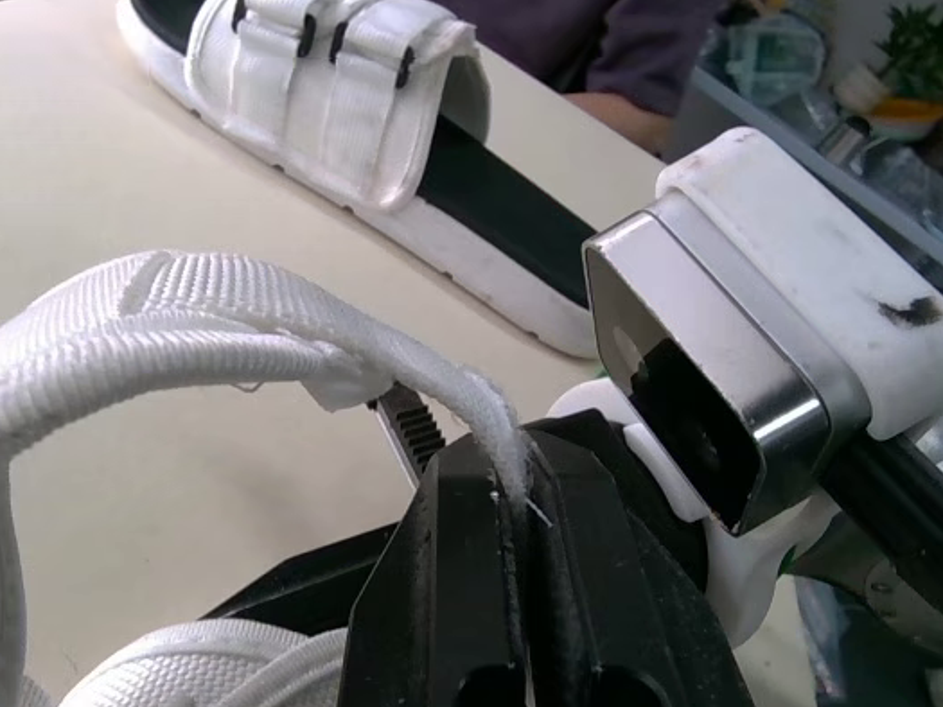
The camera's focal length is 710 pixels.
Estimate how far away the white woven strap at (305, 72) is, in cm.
28.7
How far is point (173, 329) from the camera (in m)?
0.063
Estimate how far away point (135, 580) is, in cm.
16.7
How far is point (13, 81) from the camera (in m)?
0.270
